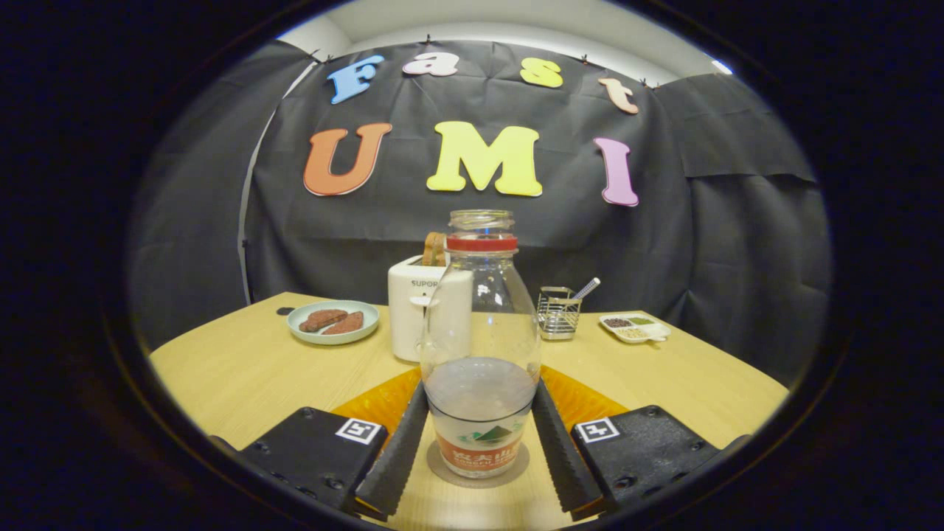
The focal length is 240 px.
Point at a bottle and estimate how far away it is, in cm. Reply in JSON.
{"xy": [480, 344], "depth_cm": 9.6}
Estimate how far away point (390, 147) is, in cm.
61.5
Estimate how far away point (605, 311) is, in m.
0.729
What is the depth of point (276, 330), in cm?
34.1
